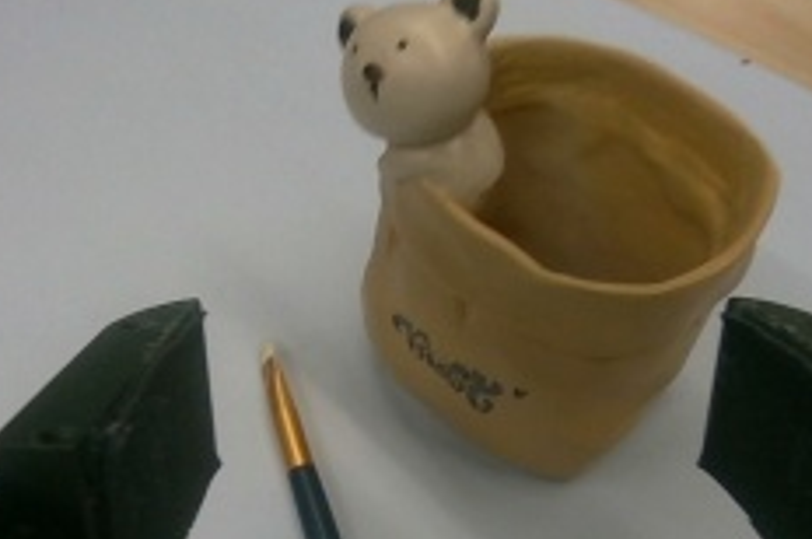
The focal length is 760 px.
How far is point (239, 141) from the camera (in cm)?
26.9
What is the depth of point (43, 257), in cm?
23.9
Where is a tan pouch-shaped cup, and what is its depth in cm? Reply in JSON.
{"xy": [540, 299], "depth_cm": 13.8}
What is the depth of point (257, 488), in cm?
19.5
